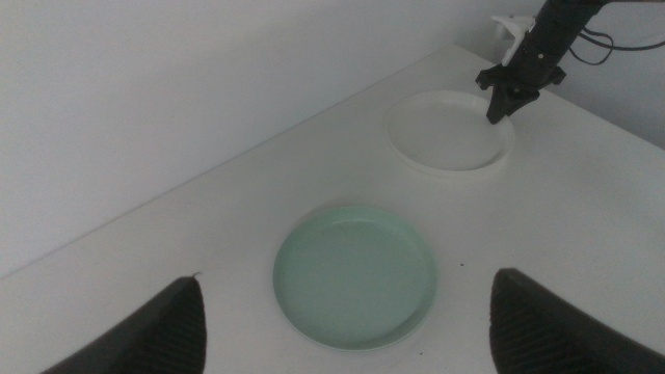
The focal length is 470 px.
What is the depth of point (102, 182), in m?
0.591
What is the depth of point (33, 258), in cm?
59.2
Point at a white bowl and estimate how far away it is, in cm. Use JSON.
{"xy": [446, 130], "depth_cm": 71.3}
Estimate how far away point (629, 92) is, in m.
0.813
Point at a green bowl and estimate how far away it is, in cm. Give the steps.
Location: (353, 272)
Opposite edges: (273, 277), (435, 277)
Span in the image = 435 - 273 = 162 px
Actual span ~ 18.7 cm
Distance = focal length * actual span / span in the image = 470 * 18.7 / 162 = 54.3 cm
